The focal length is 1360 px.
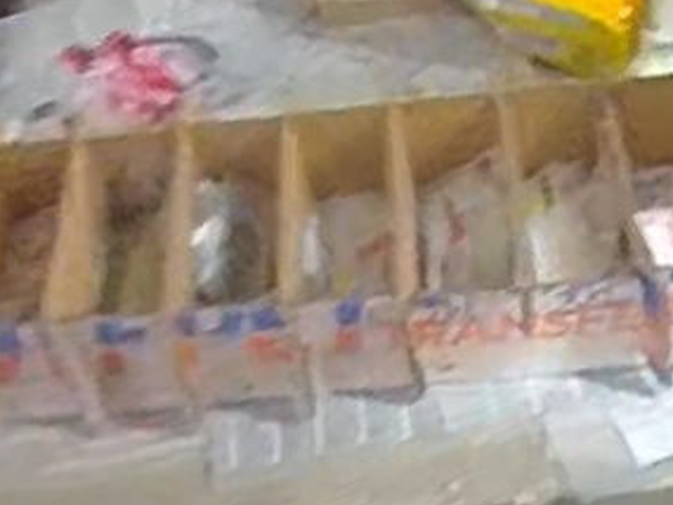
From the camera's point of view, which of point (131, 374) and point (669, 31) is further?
point (669, 31)

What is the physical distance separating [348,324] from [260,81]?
0.34m

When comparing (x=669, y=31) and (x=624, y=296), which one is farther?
(x=669, y=31)

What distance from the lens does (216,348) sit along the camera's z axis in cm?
75.9

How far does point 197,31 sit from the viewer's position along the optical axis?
1081mm

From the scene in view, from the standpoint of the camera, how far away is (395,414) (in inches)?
30.28

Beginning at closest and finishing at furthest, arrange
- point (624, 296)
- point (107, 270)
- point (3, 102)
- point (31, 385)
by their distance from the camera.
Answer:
1. point (624, 296)
2. point (31, 385)
3. point (107, 270)
4. point (3, 102)

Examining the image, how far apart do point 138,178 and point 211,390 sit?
0.16 meters

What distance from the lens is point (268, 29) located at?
105.3cm

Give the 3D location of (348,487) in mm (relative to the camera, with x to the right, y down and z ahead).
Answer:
(6, 128, 742)

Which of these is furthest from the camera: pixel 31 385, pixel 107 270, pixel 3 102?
pixel 3 102

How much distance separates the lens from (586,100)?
809 millimetres

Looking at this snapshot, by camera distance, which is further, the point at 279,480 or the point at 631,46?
the point at 631,46

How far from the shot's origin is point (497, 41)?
0.92 m

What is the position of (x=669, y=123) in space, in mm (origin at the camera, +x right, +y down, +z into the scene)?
(199, -77, 805)

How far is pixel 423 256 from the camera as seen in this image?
80.7 cm

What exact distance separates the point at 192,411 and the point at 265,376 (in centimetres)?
5.6

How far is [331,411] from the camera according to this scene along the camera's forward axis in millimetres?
778

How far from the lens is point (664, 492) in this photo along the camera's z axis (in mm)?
715

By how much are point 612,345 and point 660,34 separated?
0.26 meters

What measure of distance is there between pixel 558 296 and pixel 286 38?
40.0 cm

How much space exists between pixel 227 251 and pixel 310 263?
0.197ft

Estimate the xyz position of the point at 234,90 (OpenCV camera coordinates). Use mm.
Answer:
(-74, -120, 1035)
